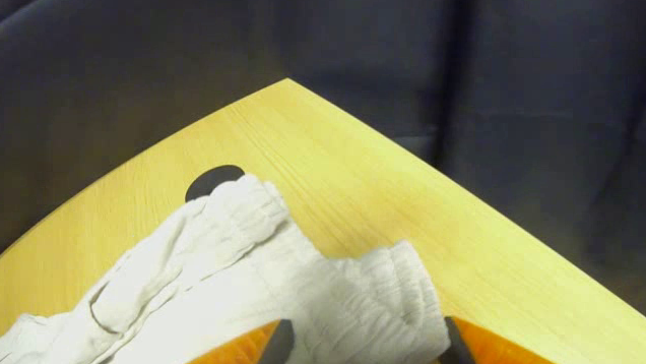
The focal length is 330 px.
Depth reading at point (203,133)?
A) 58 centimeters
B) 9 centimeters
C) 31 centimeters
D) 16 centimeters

C)

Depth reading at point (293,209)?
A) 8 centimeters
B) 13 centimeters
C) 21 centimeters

C)

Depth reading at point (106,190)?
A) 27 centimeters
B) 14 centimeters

A)

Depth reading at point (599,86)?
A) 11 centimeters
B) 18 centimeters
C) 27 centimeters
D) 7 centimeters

C)

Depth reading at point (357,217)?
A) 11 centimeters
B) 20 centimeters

B)

